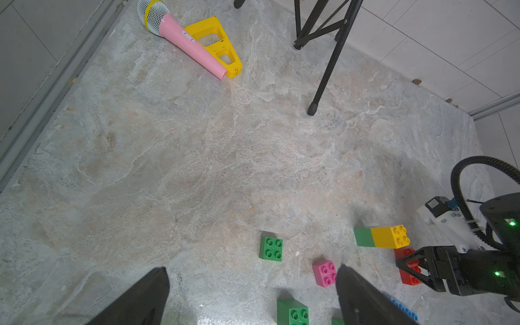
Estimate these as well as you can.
To approach the yellow lego brick at (x=389, y=236), should a gripper at the image's centre head left or right in the picture? -> Right.
Viewed from the camera, which direction does the green brick at (x=291, y=310) move if it trades places with the yellow lego brick at (x=389, y=236): left or right? -> Right.
